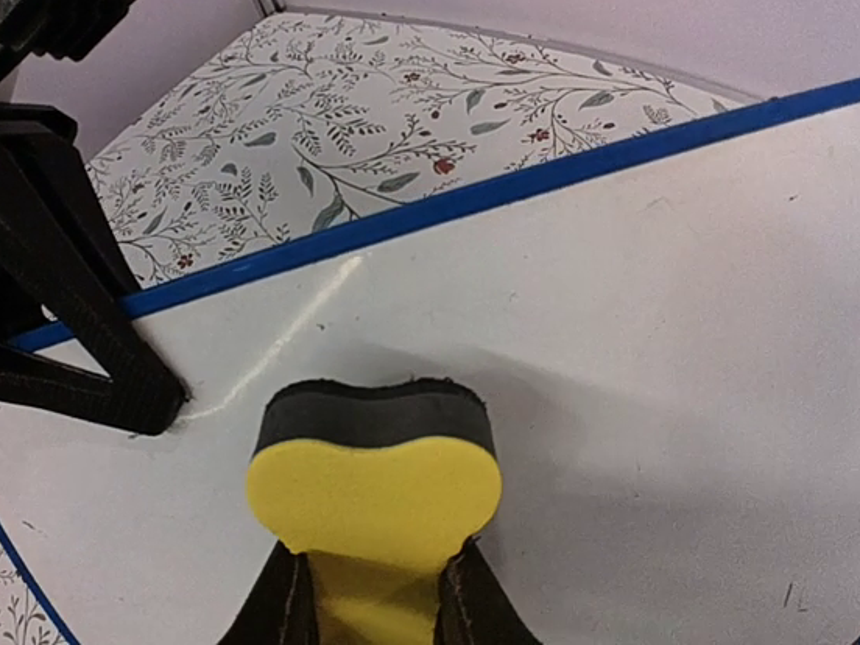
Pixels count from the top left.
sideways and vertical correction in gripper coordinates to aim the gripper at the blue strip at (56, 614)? 112 millimeters left, 82 millimeters down.
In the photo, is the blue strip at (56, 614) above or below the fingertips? Below.
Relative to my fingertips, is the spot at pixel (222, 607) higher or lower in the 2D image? Lower.
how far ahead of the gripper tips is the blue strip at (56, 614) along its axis Approx. 11 millimeters.
